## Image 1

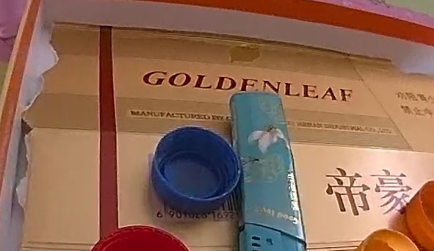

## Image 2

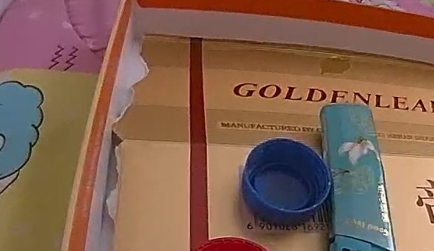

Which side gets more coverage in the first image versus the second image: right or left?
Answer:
Right
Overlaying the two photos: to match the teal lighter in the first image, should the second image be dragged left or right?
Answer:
Left
